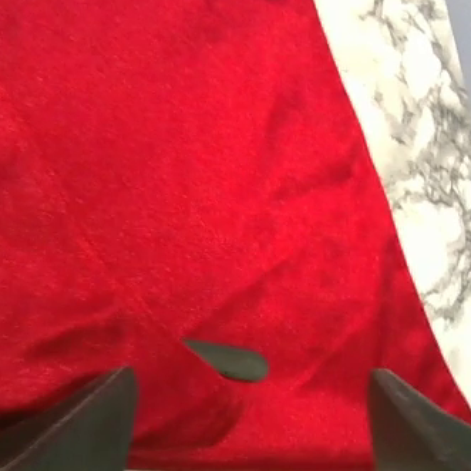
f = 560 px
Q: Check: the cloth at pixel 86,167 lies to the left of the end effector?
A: yes
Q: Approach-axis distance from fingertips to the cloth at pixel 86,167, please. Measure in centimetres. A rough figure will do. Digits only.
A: 5
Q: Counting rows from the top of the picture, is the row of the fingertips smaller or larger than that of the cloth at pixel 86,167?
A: larger
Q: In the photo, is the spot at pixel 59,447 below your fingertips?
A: yes
